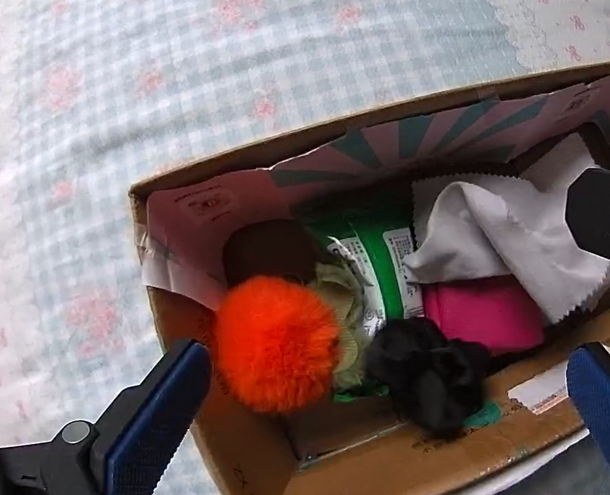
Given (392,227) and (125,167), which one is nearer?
(392,227)

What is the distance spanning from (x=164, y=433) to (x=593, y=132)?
32.9 cm

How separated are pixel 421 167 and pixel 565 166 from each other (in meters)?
0.099

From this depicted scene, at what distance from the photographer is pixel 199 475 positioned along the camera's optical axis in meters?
0.263

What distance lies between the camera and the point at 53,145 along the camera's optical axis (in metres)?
0.305

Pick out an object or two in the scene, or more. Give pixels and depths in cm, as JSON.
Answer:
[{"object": "blue-and-pink checked cover", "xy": [253, 8], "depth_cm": 30.1}, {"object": "open cardboard box", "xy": [267, 484], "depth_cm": 19.2}, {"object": "black cloth", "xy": [433, 377], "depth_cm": 19.0}, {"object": "orange pom-pom", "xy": [274, 346], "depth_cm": 20.2}, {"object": "grey-white cloth", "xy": [502, 236], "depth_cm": 19.8}, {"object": "green packet", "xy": [384, 270], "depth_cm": 22.6}]

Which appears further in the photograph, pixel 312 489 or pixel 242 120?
pixel 242 120

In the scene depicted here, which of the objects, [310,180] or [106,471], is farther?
[310,180]

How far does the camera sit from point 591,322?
23.4 centimetres

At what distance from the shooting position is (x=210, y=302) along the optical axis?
0.722ft

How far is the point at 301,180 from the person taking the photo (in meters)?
0.219

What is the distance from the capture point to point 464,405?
0.637ft

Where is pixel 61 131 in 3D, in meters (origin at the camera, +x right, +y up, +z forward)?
(-0.210, 0.090, 0.305)

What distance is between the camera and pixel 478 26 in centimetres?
28.5

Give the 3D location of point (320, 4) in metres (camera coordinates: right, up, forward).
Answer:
(0.005, 0.190, 0.296)

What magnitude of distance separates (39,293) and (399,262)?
275 mm

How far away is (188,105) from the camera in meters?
0.296
